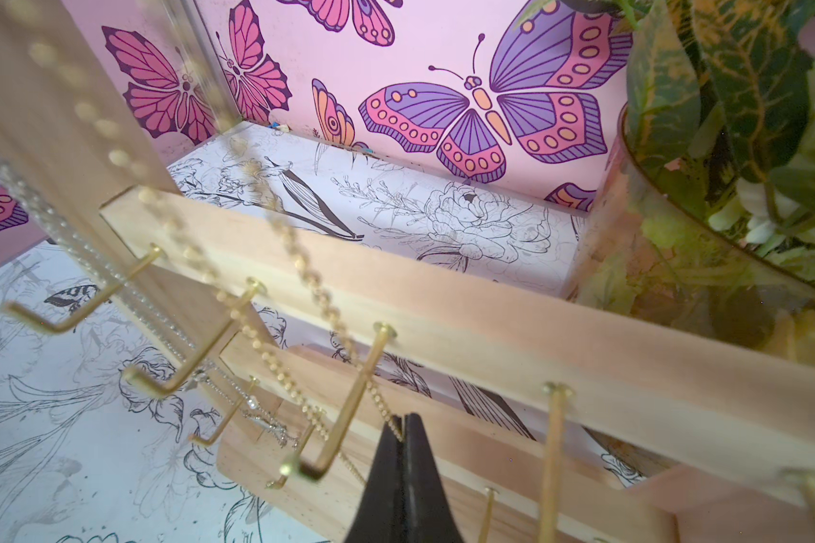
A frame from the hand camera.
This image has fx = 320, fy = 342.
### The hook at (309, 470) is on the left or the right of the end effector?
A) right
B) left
B)

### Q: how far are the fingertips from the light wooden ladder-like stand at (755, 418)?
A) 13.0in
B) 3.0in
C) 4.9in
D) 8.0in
B)

